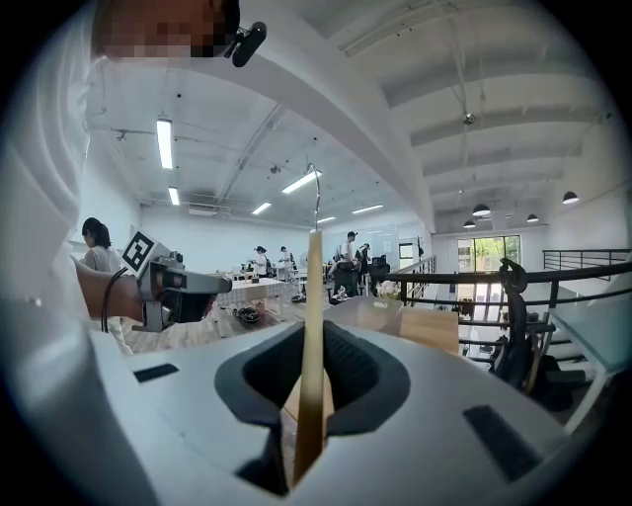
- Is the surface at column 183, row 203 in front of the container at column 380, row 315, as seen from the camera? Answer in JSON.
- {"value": false}
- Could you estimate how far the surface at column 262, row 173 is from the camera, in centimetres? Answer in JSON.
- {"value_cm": 368.3}
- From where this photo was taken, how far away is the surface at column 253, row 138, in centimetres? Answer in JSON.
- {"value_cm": 214.8}
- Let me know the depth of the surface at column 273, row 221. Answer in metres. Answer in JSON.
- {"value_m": 6.014}
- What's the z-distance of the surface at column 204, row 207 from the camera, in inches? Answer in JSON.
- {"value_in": 170.1}
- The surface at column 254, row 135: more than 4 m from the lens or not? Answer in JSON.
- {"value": false}
